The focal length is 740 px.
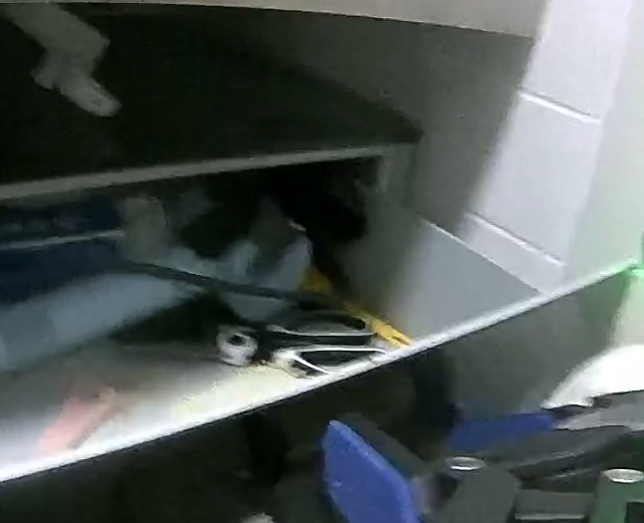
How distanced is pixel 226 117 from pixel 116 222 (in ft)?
0.35

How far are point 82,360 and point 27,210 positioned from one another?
107mm

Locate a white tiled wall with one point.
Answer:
(582,58)

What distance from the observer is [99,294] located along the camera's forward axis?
465 millimetres

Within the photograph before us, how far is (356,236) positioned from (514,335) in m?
0.23

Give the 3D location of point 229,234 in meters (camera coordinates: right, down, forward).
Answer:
(-0.064, -0.019, 0.515)

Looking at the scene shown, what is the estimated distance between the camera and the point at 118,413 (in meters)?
0.43

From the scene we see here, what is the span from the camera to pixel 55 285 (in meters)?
0.46

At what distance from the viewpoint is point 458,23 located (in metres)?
0.43

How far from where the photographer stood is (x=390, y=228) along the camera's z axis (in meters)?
0.56

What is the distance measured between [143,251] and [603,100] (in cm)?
33.2

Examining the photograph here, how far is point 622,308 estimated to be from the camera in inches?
18.26

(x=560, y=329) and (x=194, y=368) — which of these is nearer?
(x=560, y=329)

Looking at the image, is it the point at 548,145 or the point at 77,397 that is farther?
the point at 548,145

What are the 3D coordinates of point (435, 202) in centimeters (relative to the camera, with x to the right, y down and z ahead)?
(9.2, -4.6, 59.2)

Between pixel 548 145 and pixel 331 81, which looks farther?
pixel 331 81

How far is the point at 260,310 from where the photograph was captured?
534 millimetres

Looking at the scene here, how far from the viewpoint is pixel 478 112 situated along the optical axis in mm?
545
